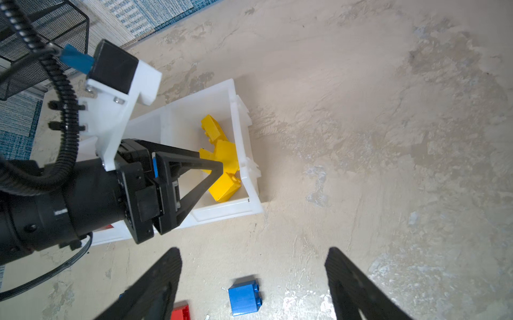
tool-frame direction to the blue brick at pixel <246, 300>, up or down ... down
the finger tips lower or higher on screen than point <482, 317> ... higher
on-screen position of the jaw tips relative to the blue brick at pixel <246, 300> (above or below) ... above
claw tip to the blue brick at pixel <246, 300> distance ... 20.4 cm
